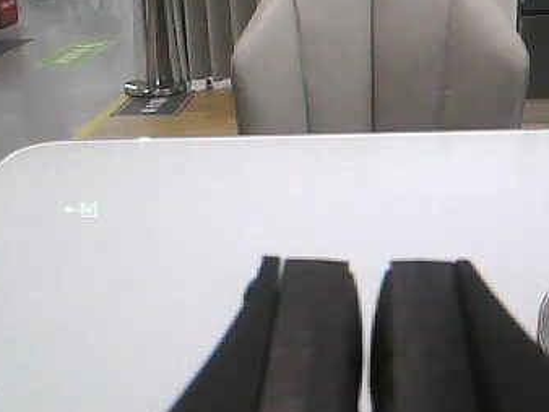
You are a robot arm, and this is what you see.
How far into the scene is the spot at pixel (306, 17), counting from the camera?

129.7 centimeters

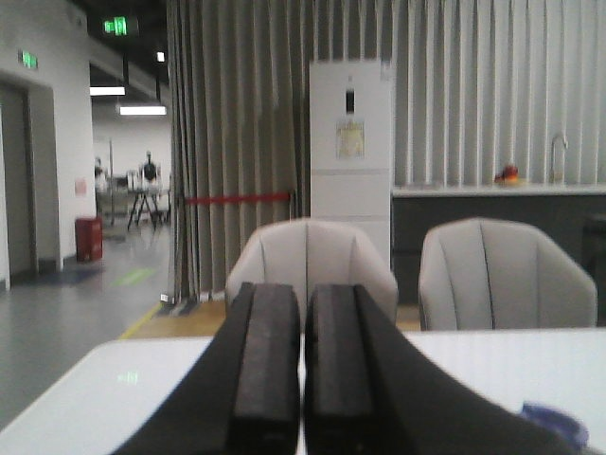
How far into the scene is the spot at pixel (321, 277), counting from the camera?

135.1 centimeters

